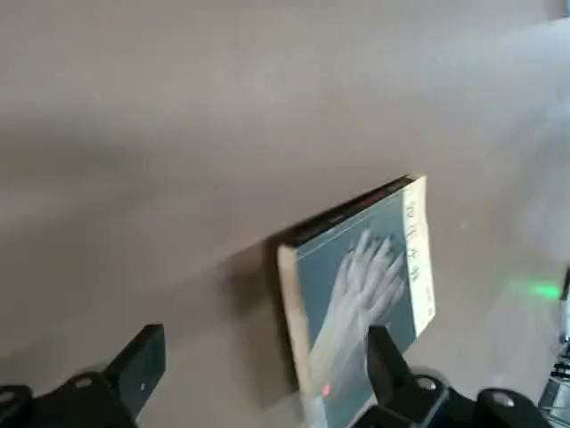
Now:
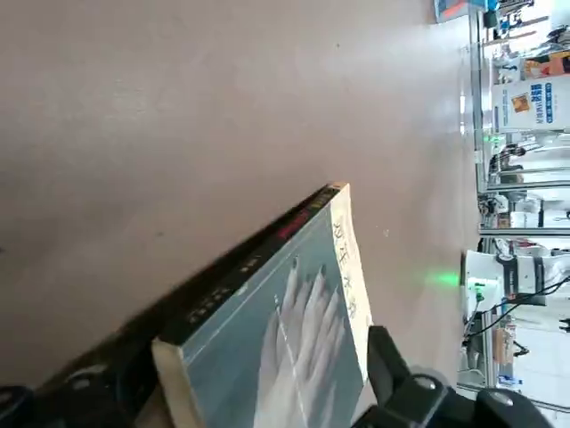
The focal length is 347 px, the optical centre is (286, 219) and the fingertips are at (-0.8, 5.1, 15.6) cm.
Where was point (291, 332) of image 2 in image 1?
[359, 271]
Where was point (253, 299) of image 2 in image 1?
[337, 239]
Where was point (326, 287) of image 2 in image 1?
[392, 251]
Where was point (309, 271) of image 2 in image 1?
[379, 234]
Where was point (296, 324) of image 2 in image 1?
[363, 267]
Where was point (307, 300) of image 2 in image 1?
[375, 255]
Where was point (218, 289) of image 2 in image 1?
[316, 228]
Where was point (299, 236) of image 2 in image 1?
[374, 207]
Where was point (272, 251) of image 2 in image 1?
[352, 213]
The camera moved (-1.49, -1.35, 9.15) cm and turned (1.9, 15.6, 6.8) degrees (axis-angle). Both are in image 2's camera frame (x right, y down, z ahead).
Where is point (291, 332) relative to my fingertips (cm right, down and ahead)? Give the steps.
Match in image 1: (359, 271)
Lens distortion: small
With the camera's turn undone = (359, 271) rotated by (-1.9, -15.6, -6.8) degrees = (270, 278)
Shift in y = 278 − 332 = -54 px
Pixels from centre = 278 − 219 = 59 px
Depth = (focal length × move down − pixels from centre × move ahead) ÷ shift = (347 × (-1.35) − 59 × 9.15) ÷ (-54) = (-468.45 − 539.85) ÷ (-54) = -1008.3 ÷ (-54) = 18.7 cm
Right of the camera = (x − centre x) × depth ÷ focal length = (291 − 286) × 18.7 ÷ 347 = 0.3 cm
Down from the camera = (y − centre y) × depth ÷ focal length = (332 − 219) × 18.7 ÷ 347 = 6.1 cm
From the fingertips = (right, down, depth) − fingertips = (0.3, 6.1, 18.7) − (-0.8, 5.1, 15.6) = (1.1, 1.0, 3.1) cm
Between the fingers? no
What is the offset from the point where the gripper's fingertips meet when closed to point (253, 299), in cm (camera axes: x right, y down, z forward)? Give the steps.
Match in image 1: (337, 239)
Lens distortion: small
With the camera's turn undone = (337, 239) rotated by (-1.9, -15.6, -6.8) degrees = (245, 250)
Shift in y = 250 − 299 = -49 px
Pixels from centre = 250 − 219 = 31 px
Depth = (focal length × move down − pixels from centre × move ahead) ÷ shift = (347 × (-1.35) − 31 × 9.15) ÷ (-49) = (-468.45 − 283.65) ÷ (-49) = -752.1 ÷ (-49) = 15.3 cm
Right of the camera = (x − centre x) × depth ÷ focal length = (253 − 286) × 15.3 ÷ 347 = -1.5 cm
Down from the camera = (y − centre y) × depth ÷ focal length = (299 − 219) × 15.3 ÷ 347 = 3.5 cm
From the fingertips = (right, down, depth) − fingertips = (-1.5, 3.5, 15.3) − (-0.8, 5.1, 15.6) = (-0.7, -1.6, -0.3) cm
Between the fingers? maybe
